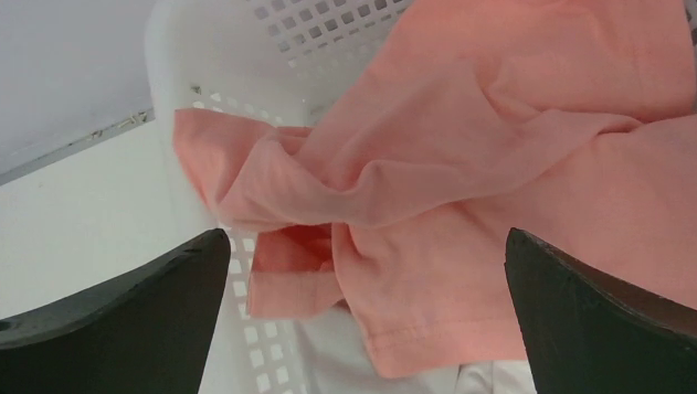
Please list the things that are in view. Pink cloth, white fabric, white perforated basket, dark gripper fingers, pale surface
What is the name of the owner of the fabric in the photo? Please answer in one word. Unknown
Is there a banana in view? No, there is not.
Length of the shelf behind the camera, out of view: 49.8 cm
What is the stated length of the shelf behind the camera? The stated length of the shelf is 49.8 cm.
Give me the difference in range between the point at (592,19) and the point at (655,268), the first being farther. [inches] 1.5 inches
